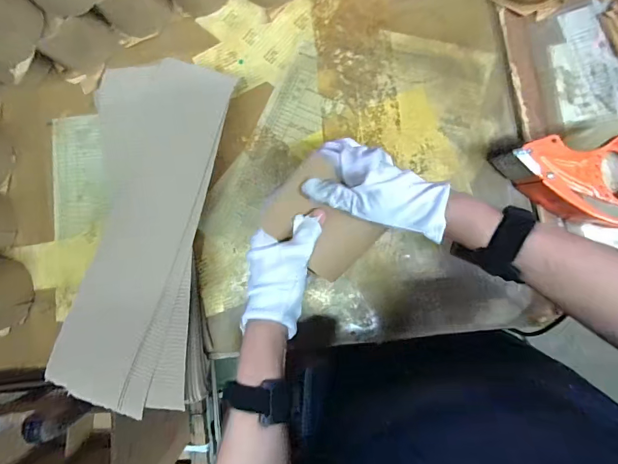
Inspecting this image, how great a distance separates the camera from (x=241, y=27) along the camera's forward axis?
1.589ft

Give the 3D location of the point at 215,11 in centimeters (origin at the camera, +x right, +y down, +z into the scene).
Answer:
(-13.3, -31.2, 48.9)

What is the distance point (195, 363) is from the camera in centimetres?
45.9

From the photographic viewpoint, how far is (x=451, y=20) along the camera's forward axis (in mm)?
479

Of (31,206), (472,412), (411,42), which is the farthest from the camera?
(31,206)

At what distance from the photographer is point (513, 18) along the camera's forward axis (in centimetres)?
47.6

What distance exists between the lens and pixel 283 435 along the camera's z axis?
0.357 metres

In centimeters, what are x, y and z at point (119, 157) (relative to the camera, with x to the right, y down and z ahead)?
(-22.3, -8.7, 40.7)

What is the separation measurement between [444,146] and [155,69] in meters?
0.363

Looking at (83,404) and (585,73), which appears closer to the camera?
(83,404)

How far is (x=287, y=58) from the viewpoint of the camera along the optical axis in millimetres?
486

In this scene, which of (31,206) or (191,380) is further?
(31,206)

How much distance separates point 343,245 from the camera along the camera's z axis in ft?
1.342

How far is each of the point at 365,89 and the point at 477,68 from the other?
14.0 centimetres

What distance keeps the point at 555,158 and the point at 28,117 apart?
70.5 centimetres

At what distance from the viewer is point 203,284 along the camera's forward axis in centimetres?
50.5

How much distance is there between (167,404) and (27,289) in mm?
290

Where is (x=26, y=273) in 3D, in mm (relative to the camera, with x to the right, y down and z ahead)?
(-416, 61, 511)

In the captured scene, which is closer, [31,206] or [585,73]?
[585,73]

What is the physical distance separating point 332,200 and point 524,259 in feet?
0.537

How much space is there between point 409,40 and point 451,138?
0.446 feet

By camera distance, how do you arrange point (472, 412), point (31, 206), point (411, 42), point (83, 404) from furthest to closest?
point (31, 206), point (411, 42), point (83, 404), point (472, 412)

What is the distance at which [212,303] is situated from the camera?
506 millimetres
